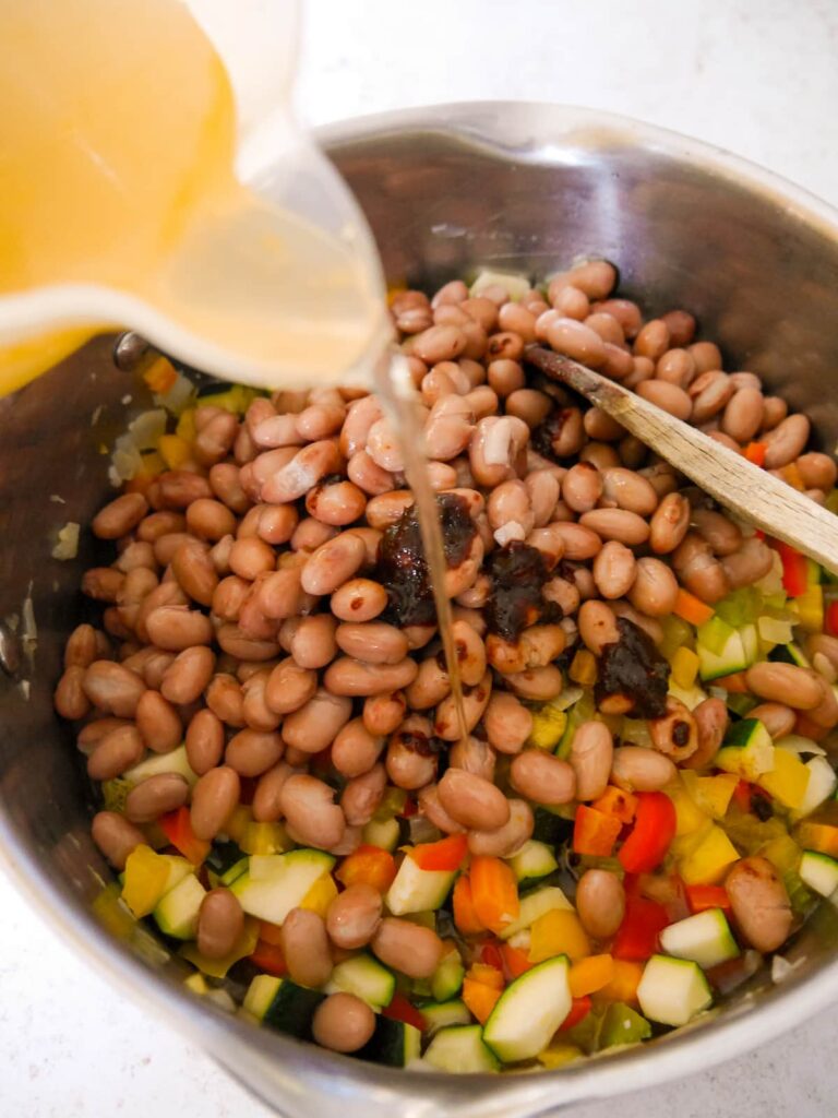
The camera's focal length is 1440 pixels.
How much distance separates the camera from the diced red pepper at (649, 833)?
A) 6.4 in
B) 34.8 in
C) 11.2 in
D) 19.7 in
C) 11.2 in

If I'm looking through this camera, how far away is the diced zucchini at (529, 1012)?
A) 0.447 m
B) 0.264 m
B) 0.264 m

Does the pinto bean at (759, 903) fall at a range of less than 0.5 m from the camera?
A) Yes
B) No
A) Yes

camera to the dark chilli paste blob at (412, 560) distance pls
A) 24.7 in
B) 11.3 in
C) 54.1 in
B) 11.3 in

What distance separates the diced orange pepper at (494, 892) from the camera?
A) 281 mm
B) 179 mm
A) 281 mm

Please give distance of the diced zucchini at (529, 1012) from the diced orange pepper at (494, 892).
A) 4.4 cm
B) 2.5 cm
B) 2.5 cm

